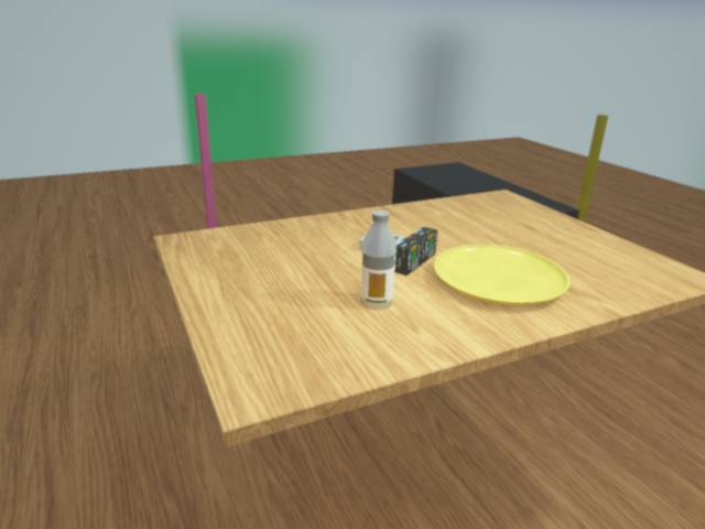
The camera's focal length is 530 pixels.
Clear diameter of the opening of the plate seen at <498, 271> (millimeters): 265
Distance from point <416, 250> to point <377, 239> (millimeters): 216
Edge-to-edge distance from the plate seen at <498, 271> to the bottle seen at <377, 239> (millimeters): 114
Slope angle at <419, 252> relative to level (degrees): 90
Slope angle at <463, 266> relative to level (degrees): 1
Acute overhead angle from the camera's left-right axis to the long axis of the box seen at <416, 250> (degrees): 57
